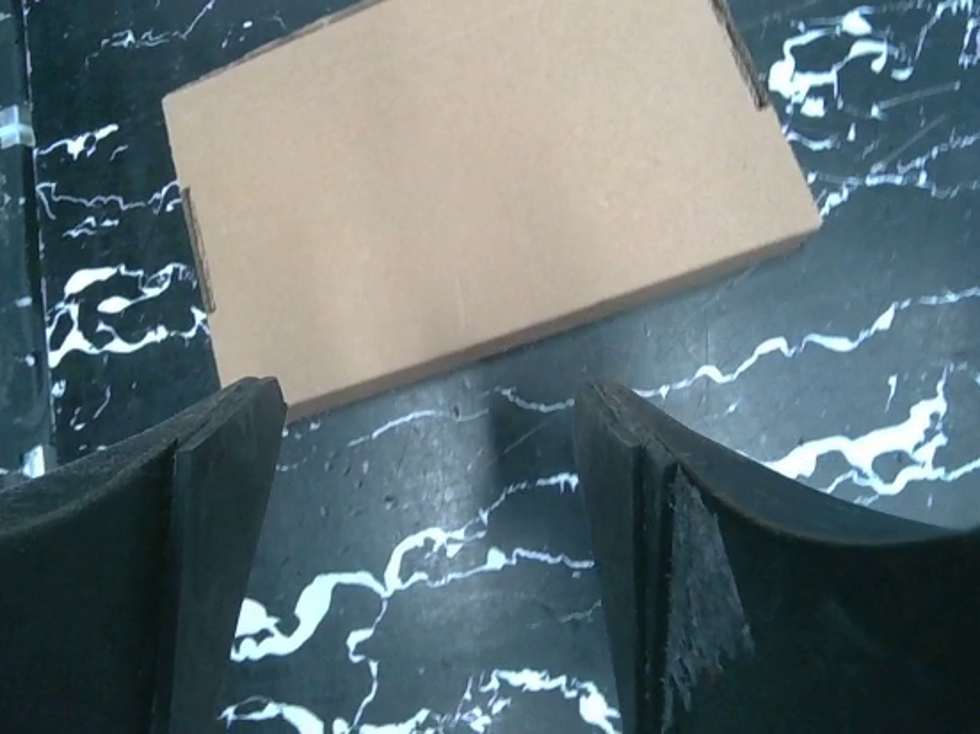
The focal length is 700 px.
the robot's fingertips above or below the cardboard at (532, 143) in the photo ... Below.
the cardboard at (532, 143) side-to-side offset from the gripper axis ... Right 0.03 m.
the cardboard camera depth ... 0.23 m.
